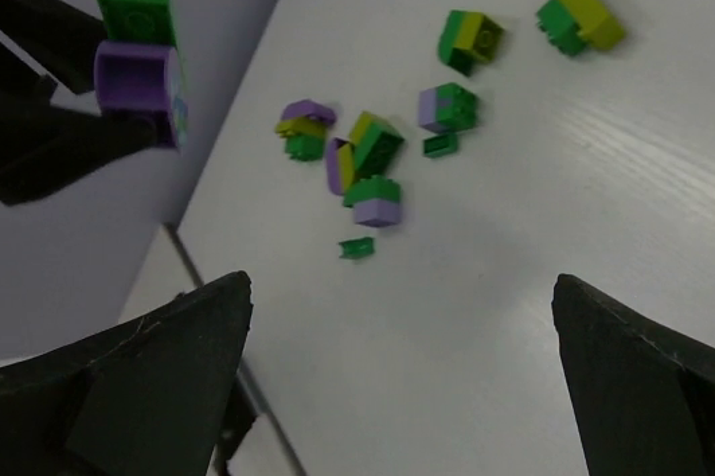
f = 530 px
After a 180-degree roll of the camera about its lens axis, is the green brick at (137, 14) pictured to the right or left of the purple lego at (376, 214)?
right

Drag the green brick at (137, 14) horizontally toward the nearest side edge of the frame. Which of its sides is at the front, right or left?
left

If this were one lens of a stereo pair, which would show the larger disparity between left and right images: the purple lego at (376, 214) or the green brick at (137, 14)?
the green brick

